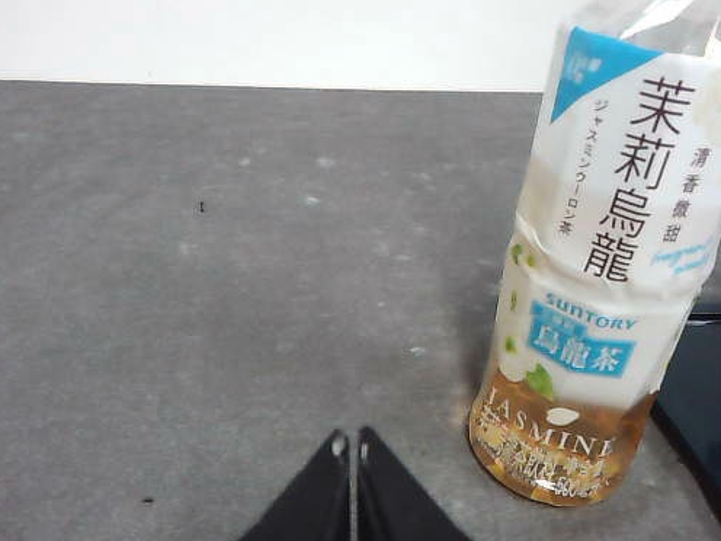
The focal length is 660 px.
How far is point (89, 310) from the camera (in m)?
0.346
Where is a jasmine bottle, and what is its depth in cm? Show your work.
Pixel: (619, 231)
Edge pixels: (525, 174), (718, 246)
Size in pixels = √((718 − 525)² + (246 − 174)²) = 206 px
Actual size ≈ 6.2 cm
Depth = focal length × actual size ÷ size in pixels = 660 × 6.2 ÷ 206 = 19.9 cm
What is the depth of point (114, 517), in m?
0.243
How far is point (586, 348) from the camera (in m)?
0.217
